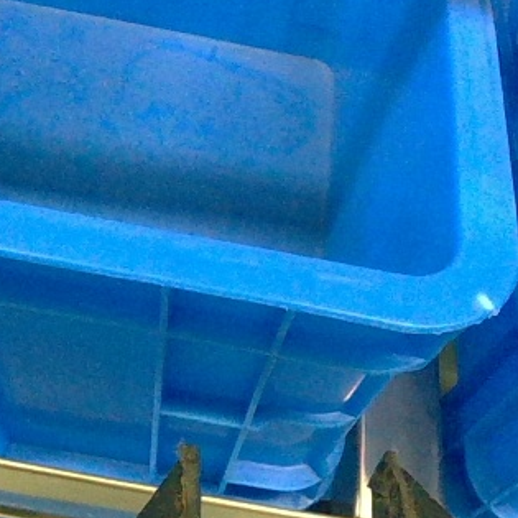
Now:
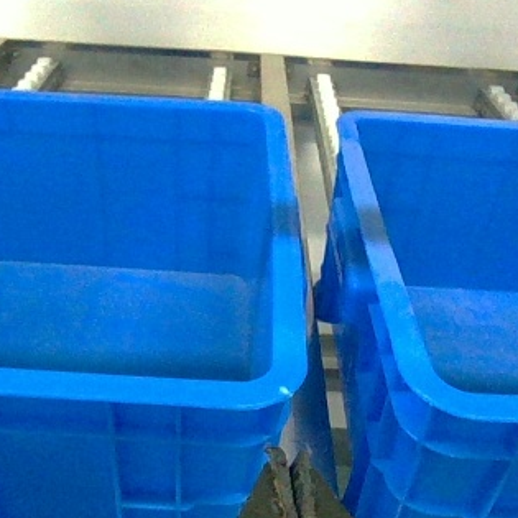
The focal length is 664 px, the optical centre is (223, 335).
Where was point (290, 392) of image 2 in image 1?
[494, 306]
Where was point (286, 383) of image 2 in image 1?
[488, 290]
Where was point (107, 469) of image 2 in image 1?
[148, 366]
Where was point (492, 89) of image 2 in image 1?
out of view
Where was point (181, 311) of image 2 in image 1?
[243, 103]
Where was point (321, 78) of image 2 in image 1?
out of view
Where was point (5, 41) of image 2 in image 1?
out of view
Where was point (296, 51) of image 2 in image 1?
out of view
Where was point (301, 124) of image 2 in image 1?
out of view
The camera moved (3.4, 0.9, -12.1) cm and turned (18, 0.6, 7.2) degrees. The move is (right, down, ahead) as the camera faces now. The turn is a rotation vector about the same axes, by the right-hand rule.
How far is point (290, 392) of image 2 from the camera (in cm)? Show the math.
Match in image 1: (494, 306)
Lens distortion: small
With the camera's turn undone = (494, 306) rotated by (-18, -0.6, -7.2) degrees = (501, 483)
Shift in x = 501 - 290 = 211 px
Pixels from centre = 501 - 223 = 278 px
Depth = (focal length * move right - pixels from centre * move ahead) / shift = (664 * 3.4 - 278 * (-12.1)) / 211 = (2257.6 - (-3363.8)) / 211 = 5621.4 / 211 = 26.6 cm
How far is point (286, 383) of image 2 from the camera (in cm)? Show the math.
Match in image 1: (488, 290)
Lens distortion: small
With the camera's turn undone = (488, 290) rotated by (-18, -0.6, -7.2) degrees = (491, 468)
Shift in x = 491 - 286 = 205 px
Pixels from centre = 491 - 223 = 268 px
Depth = (focal length * move right - pixels from centre * move ahead) / shift = (664 * 3.4 - 268 * (-12.1)) / 205 = (2257.6 - (-3242.8)) / 205 = 5500.4 / 205 = 26.8 cm
